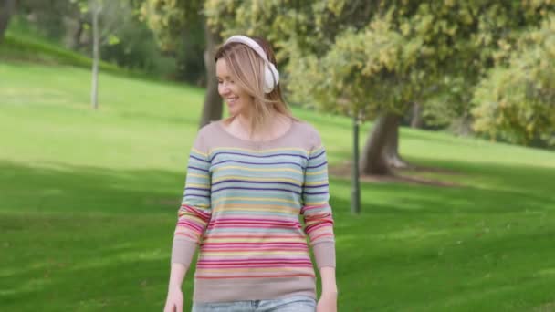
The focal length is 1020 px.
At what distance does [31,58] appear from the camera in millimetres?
65312

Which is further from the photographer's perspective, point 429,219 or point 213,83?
point 213,83

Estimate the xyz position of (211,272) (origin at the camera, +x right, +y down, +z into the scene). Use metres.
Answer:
(-0.24, 0.42, 3.64)

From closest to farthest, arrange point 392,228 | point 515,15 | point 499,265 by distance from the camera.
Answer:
point 499,265
point 392,228
point 515,15

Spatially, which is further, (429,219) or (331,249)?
(429,219)

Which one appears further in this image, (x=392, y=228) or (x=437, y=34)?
(x=437, y=34)

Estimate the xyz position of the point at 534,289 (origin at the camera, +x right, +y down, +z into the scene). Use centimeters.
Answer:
(246, 128, 974)

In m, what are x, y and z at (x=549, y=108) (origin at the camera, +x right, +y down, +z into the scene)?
(5.45, -0.96, 20.41)

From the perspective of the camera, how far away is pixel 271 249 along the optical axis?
363 cm

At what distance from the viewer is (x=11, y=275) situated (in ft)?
42.2

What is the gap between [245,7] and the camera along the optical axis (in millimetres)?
23500

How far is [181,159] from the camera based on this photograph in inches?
1564

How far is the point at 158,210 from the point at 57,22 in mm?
57160

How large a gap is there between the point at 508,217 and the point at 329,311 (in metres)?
13.4

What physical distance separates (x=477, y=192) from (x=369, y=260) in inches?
884

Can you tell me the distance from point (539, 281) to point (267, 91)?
7.16 metres

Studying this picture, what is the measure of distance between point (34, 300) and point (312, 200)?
26.9 feet

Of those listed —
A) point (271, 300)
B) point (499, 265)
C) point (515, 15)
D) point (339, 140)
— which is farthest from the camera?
point (339, 140)

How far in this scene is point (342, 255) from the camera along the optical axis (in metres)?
13.2

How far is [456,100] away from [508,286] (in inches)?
617

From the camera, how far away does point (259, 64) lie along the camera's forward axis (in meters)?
3.72

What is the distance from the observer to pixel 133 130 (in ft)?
154

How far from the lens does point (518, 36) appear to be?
21.3 metres
